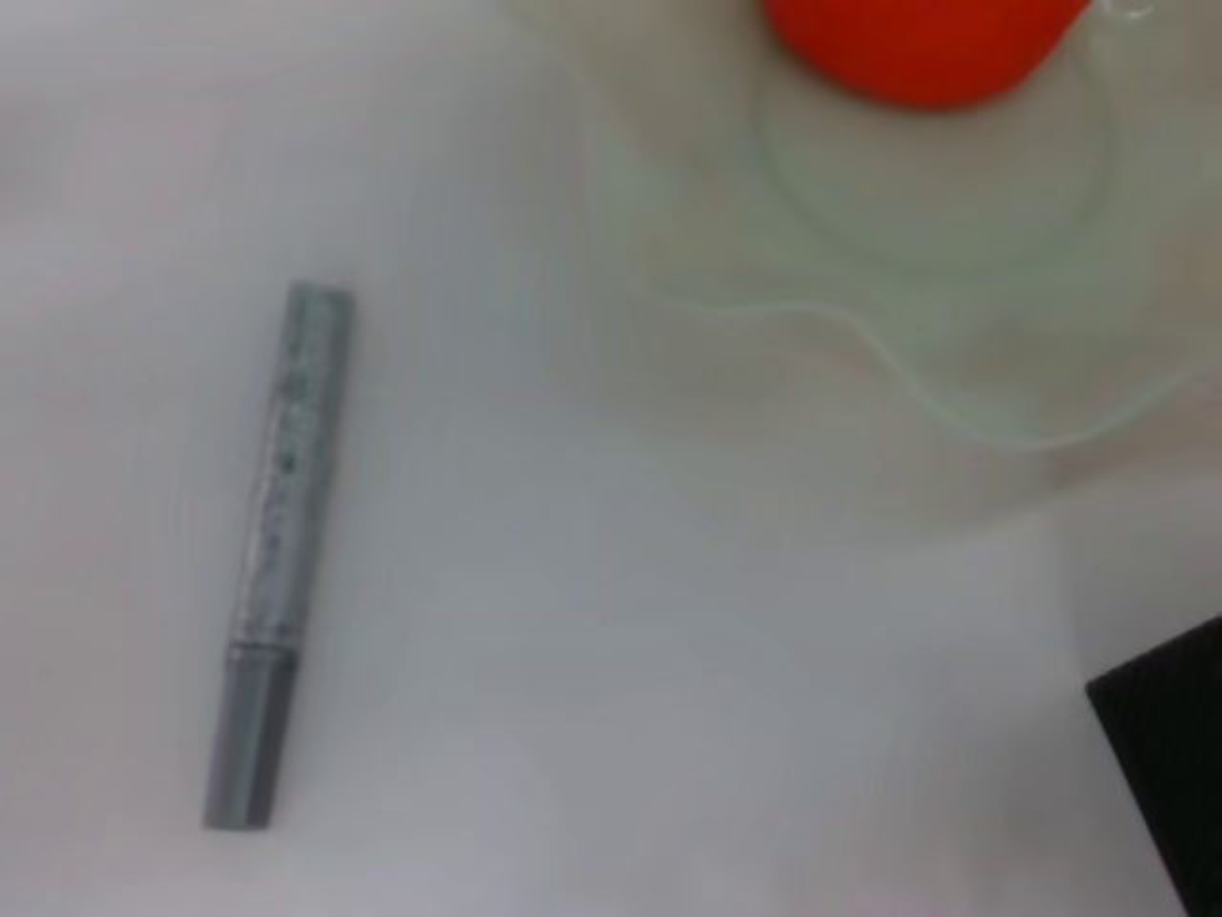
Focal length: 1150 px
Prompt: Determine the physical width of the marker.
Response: 13 mm.

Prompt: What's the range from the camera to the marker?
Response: 223 mm.

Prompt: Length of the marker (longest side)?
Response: 111 mm.

